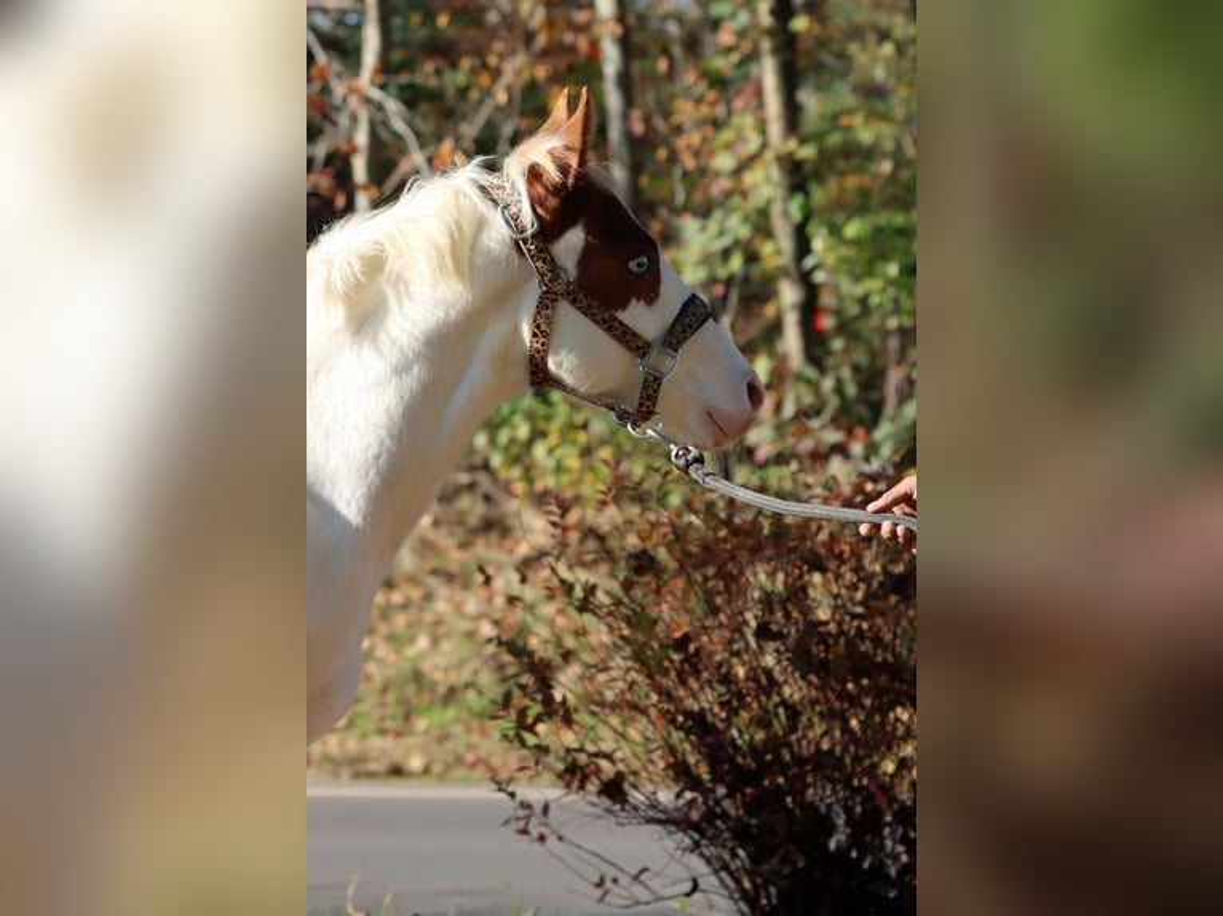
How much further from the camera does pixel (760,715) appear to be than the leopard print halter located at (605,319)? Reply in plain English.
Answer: Something like 1.9 ft.
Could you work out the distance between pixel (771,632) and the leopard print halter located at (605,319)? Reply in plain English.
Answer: roughly 2.5 ft
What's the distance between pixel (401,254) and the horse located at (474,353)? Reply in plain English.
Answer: Roughly 0.5 ft in a straight line.
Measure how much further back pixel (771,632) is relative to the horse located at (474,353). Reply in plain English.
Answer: 2.2 ft behind.
